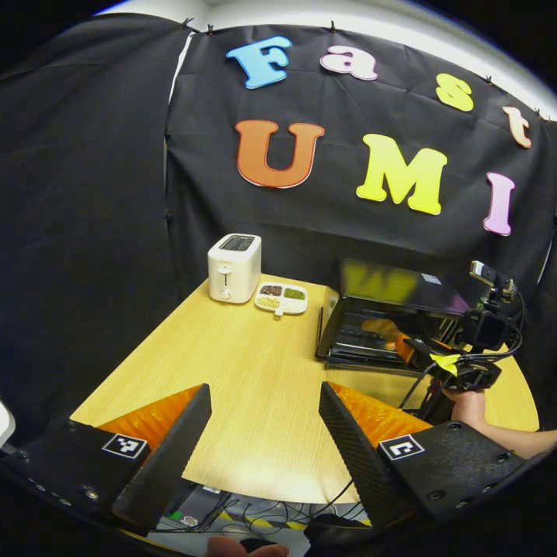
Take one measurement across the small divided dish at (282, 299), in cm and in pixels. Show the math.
Real size ≈ 14.5 cm
Edge pixels: (254, 296), (306, 302)
Size in the image = √((306 − 254)² + (302 − 296)²) = 52 px
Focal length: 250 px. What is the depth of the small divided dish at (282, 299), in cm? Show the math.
Depth = focal length × real size / size in the image = 250 × 14.5 / 52 = 69.7 cm
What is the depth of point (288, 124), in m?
0.685
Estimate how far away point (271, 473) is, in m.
0.270
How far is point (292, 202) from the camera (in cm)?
81.4
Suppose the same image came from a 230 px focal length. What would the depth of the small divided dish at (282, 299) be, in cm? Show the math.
Depth = focal length × real size / size in the image = 230 × 14.5 / 52 = 64.1 cm
